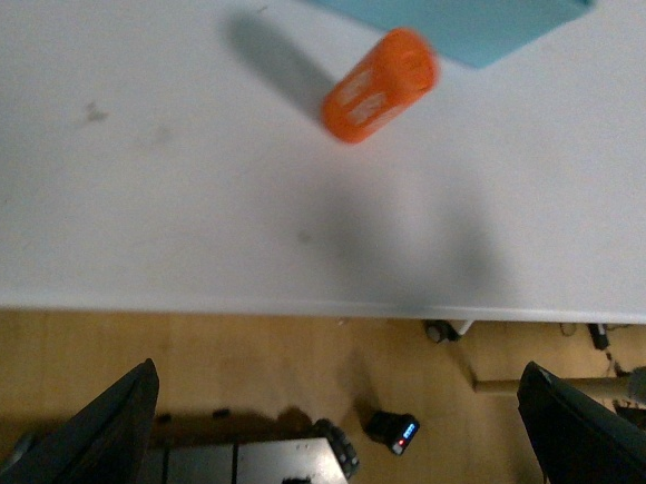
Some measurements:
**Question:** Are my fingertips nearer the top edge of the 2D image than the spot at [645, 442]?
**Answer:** yes

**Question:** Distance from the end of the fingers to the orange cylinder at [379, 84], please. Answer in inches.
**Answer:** about 9.0 inches

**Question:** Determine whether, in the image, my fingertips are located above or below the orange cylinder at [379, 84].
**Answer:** below

